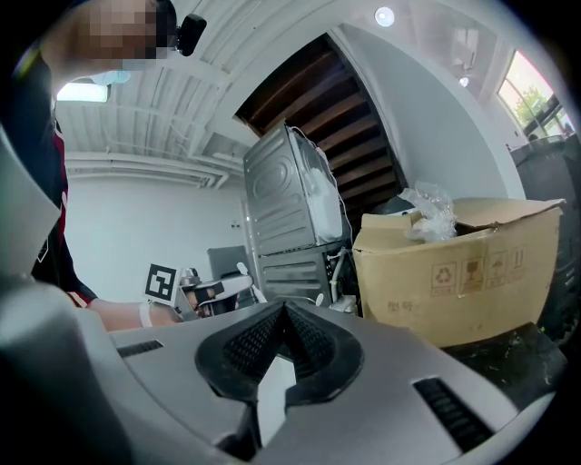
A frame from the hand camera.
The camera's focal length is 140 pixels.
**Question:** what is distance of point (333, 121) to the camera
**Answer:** About 117.9 cm.

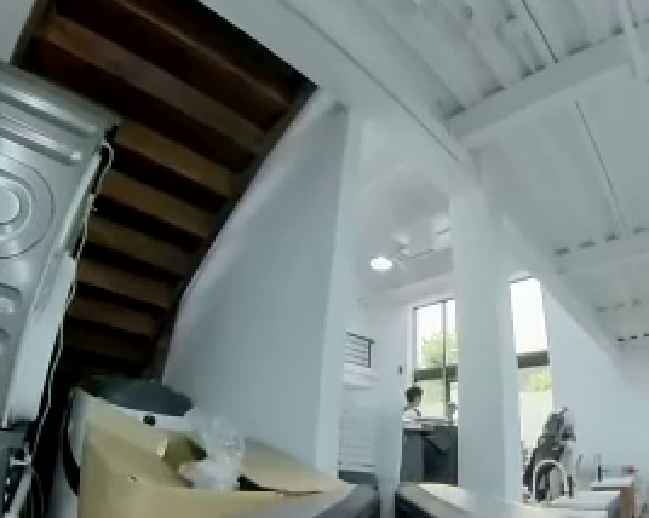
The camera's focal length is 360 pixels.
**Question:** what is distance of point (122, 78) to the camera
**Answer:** About 145.5 cm.

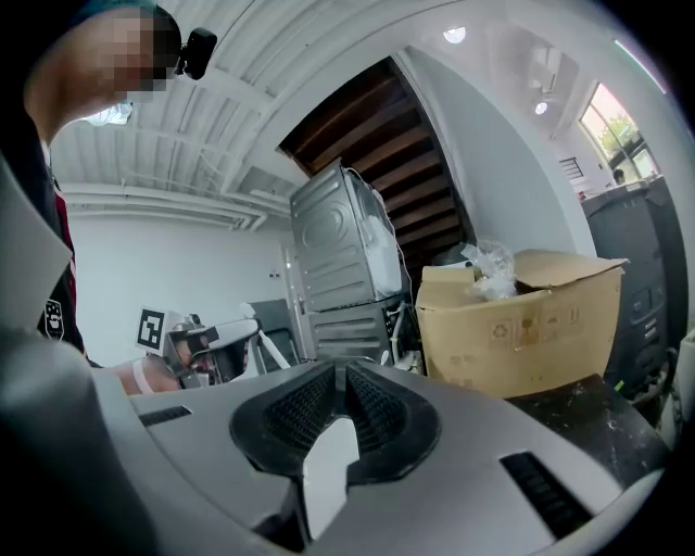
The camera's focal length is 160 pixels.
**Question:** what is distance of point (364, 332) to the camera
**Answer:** About 77.2 cm.

